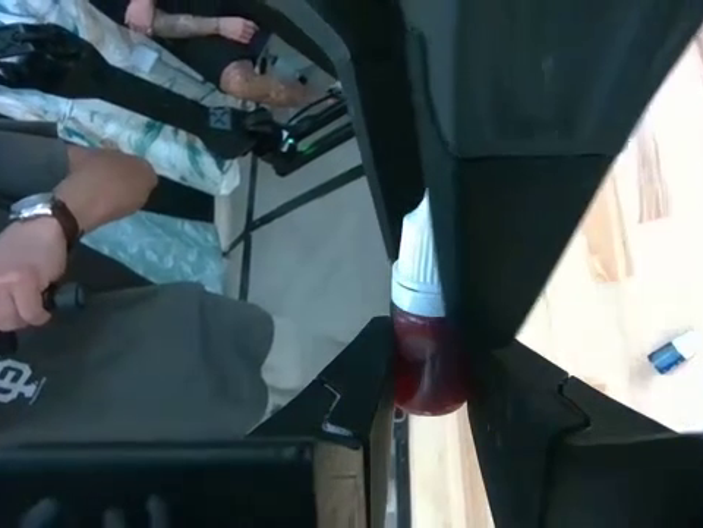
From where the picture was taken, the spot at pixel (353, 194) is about 210.2cm away.
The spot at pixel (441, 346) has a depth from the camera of 9.2cm.
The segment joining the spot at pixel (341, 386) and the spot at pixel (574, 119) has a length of 5.0cm.
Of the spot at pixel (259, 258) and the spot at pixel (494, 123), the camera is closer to the spot at pixel (494, 123).
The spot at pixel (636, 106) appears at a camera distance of 6.1cm.
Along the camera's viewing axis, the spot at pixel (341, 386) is 7.3cm out.
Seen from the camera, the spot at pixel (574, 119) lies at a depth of 6.1cm.
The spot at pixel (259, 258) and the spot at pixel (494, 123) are 248.3cm apart.
